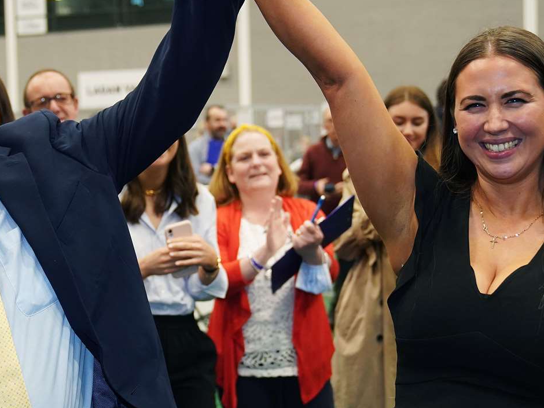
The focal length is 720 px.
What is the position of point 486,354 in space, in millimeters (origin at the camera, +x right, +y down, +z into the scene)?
(432, 303, 1493)

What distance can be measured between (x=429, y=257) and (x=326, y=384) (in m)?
1.62

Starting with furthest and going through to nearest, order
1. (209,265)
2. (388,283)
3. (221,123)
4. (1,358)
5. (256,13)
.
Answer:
(256,13), (221,123), (388,283), (209,265), (1,358)

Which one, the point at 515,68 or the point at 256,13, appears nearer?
the point at 515,68

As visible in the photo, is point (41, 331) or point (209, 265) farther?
point (209, 265)

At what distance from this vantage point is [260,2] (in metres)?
1.50

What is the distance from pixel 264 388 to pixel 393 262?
1.49m

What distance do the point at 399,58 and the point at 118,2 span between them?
4.91 metres

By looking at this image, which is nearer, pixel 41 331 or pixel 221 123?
pixel 41 331

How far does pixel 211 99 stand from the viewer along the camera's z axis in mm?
12191

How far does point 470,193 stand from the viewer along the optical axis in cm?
173

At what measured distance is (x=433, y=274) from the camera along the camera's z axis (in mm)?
1594

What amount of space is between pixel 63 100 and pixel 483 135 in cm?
211

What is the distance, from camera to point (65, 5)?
12.5 metres

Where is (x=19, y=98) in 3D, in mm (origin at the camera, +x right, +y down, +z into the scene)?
(-4941, -2064, 13682)

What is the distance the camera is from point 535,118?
5.18 feet

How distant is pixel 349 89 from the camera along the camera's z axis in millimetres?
1542

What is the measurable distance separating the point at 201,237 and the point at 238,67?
941 centimetres

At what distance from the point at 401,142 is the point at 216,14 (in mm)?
502

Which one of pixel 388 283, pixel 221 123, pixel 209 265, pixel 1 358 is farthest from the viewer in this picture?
pixel 221 123

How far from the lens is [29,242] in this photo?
1524 mm

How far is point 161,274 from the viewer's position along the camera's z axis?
8.50ft

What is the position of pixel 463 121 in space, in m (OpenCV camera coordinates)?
(0.42, -0.18, 1.62)
